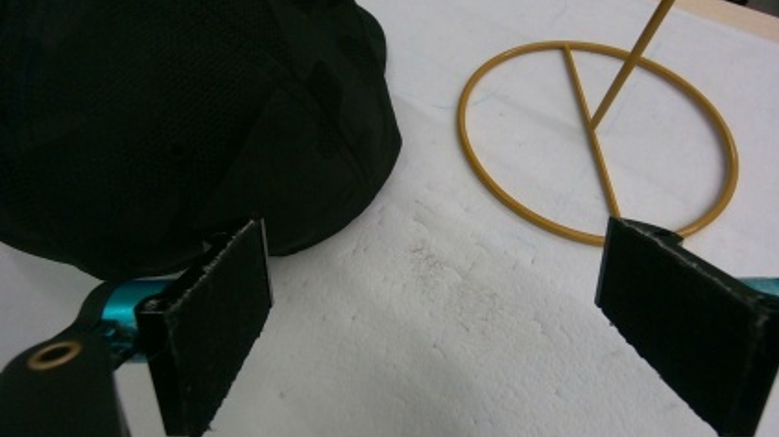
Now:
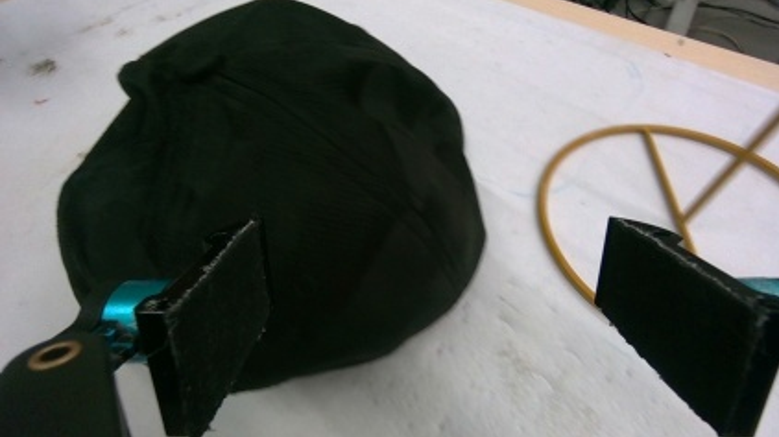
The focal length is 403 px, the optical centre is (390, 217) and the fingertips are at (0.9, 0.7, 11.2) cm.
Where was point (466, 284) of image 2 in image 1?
[379, 190]
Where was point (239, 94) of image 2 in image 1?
out of view
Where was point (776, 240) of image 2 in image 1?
[675, 144]
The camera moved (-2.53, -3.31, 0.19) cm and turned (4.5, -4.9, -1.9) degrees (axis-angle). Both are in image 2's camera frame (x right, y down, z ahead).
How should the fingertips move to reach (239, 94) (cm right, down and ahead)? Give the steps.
Match in image 1: out of view, so can't triangulate
Depth by eye ≈ 12.2 cm
Right of the camera = (x - centre x) * depth / focal length = (239 - 390) * 12.2 / 403 = -4.6 cm
Down from the camera = (y - centre y) * depth / focal length = (94 - 217) * 12.2 / 403 = -3.7 cm
From the fingertips = (right, down, depth) - fingertips = (-4.6, -3.7, 12.2) - (0.9, 0.7, 11.2) = (-5.5, -4.4, 1.0) cm
Between the fingers? no
